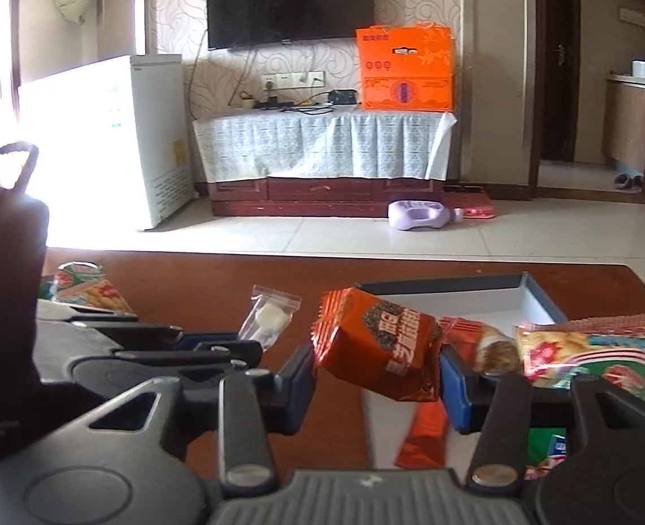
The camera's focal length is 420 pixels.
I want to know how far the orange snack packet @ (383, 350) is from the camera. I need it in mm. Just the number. 125
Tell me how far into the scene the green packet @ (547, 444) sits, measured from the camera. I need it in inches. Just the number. 7.8
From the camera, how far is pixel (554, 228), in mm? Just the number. 1759
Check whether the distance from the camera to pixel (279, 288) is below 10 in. No
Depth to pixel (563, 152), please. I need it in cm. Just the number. 316.1
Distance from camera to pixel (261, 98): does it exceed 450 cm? No
